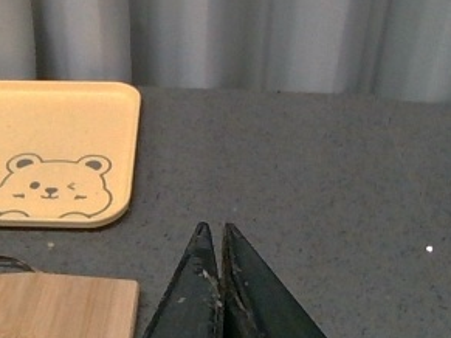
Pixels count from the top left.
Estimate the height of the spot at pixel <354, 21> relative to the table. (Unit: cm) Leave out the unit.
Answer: 8.9
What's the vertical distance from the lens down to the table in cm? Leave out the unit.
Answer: 34.1
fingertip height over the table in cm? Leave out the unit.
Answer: 27.1
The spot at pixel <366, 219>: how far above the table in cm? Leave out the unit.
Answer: 0.0
